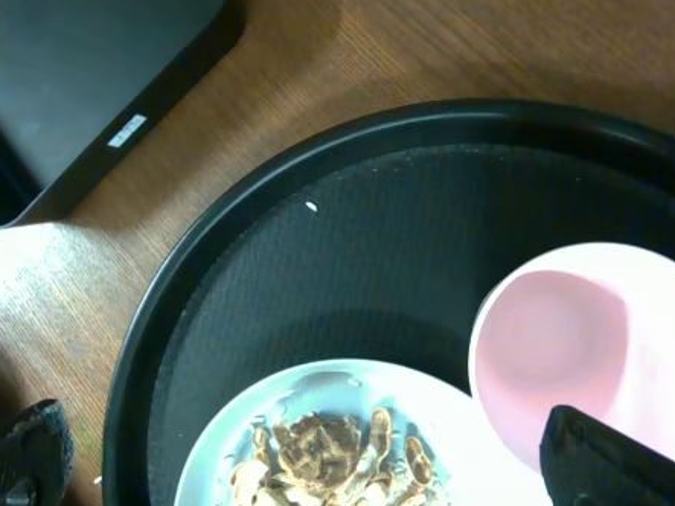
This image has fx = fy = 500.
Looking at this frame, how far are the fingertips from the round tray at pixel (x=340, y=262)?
16.3 centimeters.
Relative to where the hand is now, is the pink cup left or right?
Right.
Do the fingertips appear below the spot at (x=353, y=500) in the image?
No.
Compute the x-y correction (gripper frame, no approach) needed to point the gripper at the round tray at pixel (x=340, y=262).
Right: 1.8 centimeters, then down: 4.2 centimeters.
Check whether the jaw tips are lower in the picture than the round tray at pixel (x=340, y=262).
Yes.
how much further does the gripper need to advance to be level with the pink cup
10.9 centimeters.
